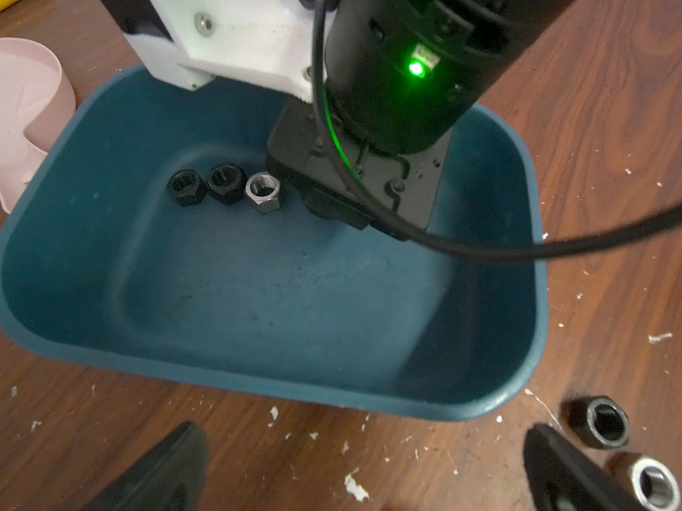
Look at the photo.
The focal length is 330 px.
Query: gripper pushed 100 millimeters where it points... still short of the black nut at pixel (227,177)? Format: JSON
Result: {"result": true}
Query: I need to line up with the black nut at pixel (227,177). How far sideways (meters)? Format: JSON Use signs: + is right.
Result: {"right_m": -0.094}
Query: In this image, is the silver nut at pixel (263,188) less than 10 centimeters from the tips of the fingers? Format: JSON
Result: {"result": false}
